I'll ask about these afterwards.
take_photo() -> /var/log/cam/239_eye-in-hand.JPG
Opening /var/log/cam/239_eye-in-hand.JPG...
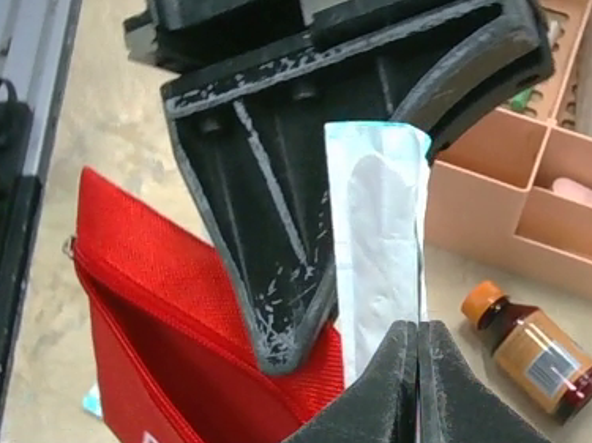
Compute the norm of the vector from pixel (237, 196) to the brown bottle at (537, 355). ~10.4 inches
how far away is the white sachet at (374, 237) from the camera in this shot ~5.8 inches
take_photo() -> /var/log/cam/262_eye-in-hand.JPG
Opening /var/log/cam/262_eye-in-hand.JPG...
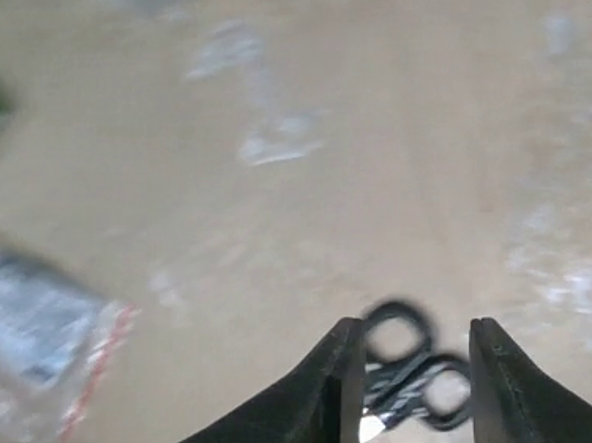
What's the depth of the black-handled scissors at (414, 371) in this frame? ~11.1 inches
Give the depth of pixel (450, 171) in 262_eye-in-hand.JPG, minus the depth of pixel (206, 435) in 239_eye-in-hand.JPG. 1.9 inches
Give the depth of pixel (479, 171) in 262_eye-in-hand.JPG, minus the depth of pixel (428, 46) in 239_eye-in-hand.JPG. 3.8 inches
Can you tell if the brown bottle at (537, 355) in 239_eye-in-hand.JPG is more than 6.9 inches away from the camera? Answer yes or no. yes
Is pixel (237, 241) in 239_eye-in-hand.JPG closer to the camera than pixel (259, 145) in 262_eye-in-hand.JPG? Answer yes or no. yes
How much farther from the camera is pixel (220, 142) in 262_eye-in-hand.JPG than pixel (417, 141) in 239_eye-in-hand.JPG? 5.8 inches
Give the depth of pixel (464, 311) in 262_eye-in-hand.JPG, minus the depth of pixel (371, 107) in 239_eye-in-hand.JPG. 3.8 inches
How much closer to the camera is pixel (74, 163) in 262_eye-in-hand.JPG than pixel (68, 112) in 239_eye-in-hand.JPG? 11.1 inches
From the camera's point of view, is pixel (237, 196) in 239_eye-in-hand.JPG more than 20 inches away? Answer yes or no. no
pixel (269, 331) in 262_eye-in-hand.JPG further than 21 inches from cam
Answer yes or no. no
